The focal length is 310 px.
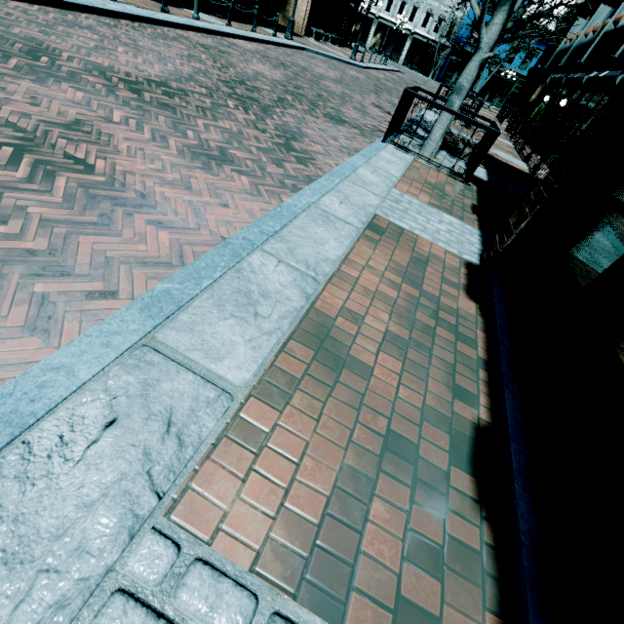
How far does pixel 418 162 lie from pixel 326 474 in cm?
696

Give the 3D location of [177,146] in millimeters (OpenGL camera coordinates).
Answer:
(-1659, 2045, -3861)

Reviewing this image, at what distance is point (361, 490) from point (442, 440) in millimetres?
665

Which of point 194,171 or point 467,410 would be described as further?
point 194,171

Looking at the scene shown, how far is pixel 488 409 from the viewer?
7.32ft

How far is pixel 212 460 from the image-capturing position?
1.44 meters

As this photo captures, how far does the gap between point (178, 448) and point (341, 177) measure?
4100 millimetres

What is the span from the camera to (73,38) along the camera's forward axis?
5.56 m

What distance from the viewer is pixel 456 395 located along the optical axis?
223cm

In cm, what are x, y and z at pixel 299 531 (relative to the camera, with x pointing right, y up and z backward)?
(-5, -95, -135)

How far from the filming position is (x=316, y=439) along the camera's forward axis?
5.46 ft

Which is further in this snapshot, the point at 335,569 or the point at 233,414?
the point at 233,414

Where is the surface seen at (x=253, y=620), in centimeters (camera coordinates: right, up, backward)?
(-21, -109, -110)

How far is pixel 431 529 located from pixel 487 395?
1.17 m

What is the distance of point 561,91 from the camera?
2020cm

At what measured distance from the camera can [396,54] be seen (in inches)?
1617

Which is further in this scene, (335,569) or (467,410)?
(467,410)

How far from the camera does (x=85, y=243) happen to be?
228 centimetres

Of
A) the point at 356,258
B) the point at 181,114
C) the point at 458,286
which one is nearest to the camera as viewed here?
the point at 356,258

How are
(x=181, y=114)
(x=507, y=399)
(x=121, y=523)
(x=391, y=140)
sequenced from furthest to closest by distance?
(x=391, y=140) > (x=181, y=114) > (x=507, y=399) > (x=121, y=523)

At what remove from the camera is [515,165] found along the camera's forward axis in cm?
1092

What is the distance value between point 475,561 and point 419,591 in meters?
0.36

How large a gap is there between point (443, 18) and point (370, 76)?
1241 inches
